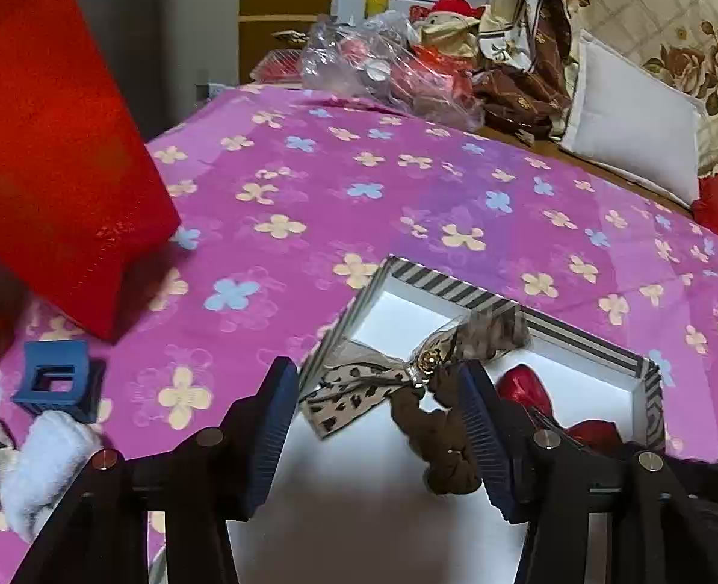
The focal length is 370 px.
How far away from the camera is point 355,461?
190 millimetres

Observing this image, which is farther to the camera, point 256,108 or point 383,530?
point 256,108

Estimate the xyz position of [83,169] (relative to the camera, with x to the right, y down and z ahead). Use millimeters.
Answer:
(-154, -66, 155)

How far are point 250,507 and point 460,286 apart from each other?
213mm

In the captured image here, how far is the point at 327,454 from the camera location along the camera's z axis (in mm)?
191

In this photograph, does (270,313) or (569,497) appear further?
(270,313)

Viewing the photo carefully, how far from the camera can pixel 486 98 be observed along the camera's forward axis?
27.25 inches

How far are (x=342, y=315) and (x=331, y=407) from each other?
0.057 meters

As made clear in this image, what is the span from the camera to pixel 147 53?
84.5 cm

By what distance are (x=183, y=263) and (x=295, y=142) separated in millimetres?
244

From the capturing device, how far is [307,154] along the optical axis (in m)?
0.439

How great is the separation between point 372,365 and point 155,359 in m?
0.148

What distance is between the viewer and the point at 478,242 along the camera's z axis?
1.131 feet

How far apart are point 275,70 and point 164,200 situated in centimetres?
64.2

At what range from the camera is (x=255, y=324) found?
25.5 centimetres

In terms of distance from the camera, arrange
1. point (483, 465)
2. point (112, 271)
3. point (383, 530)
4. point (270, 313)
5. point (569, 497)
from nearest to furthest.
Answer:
point (569, 497)
point (483, 465)
point (383, 530)
point (112, 271)
point (270, 313)

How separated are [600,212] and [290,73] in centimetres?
65.9

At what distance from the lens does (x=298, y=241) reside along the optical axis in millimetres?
324

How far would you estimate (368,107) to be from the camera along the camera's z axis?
604 millimetres

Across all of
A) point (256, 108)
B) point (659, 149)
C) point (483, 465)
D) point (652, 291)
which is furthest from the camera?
point (659, 149)

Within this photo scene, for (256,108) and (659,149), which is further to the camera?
(659,149)

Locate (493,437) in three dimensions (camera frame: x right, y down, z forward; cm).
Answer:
(3.1, 3.4, 7.8)

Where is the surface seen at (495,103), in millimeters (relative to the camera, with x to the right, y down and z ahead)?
(291, -403, 683)
